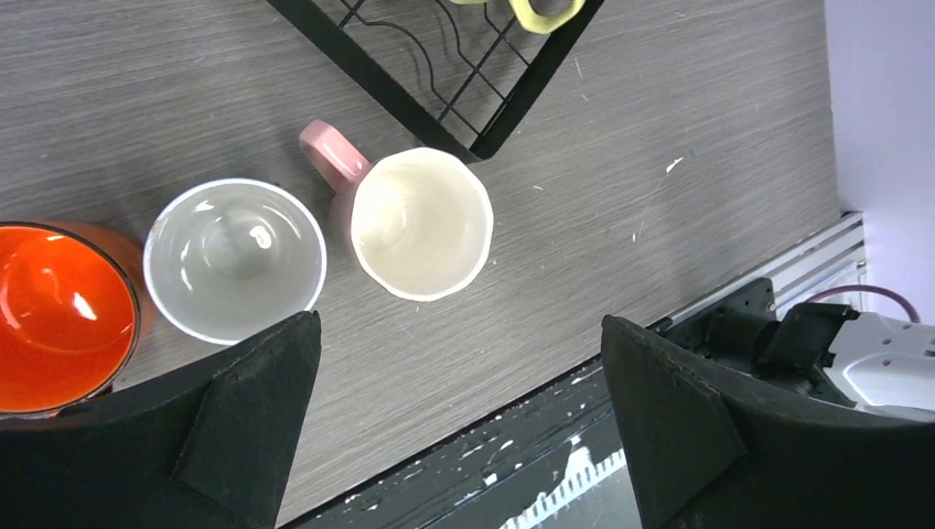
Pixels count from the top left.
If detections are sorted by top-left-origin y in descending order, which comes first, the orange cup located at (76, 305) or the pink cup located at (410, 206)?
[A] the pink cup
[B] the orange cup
B
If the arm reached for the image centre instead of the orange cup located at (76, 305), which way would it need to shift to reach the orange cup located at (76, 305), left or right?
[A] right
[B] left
B
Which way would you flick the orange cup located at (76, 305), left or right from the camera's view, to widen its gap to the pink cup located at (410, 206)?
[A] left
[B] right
A
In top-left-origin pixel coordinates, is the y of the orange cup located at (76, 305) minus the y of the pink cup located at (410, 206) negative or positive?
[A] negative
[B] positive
B
